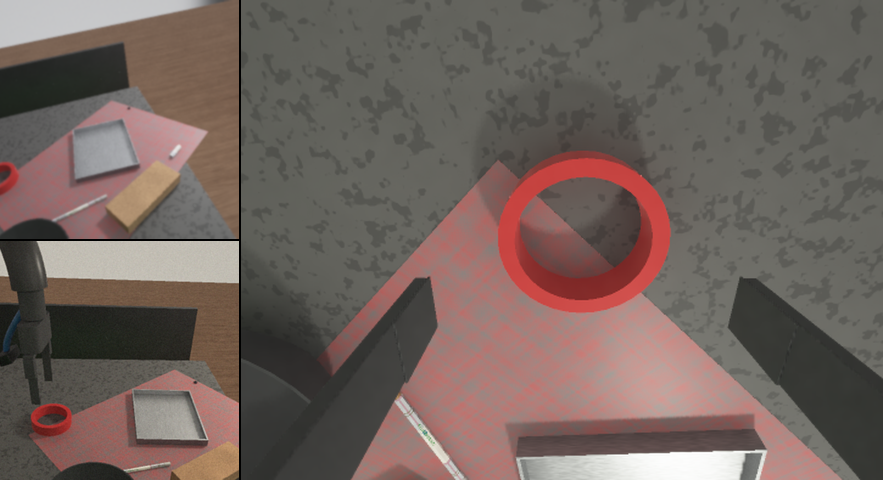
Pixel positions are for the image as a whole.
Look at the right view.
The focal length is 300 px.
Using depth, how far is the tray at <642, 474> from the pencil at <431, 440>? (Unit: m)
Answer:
0.197 m
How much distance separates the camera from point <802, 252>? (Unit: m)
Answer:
0.198 m
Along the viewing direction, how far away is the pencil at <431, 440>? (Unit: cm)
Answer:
27.1 cm
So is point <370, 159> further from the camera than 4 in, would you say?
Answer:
yes
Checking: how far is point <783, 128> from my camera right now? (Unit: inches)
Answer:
6.4 in
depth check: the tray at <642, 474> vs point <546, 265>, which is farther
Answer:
the tray at <642, 474>
